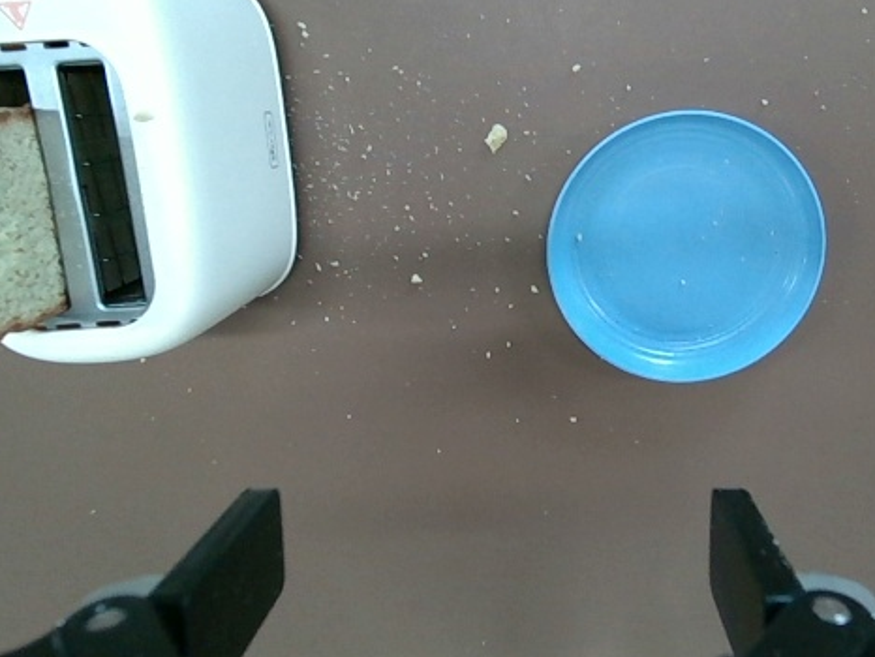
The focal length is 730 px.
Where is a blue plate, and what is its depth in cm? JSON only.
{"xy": [686, 235], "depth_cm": 53.1}
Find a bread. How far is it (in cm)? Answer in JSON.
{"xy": [2, 286], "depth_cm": 34.5}
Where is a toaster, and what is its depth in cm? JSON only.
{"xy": [139, 57], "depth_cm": 35.9}
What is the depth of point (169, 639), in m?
0.102
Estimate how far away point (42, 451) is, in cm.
57.5
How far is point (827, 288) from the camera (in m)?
0.544
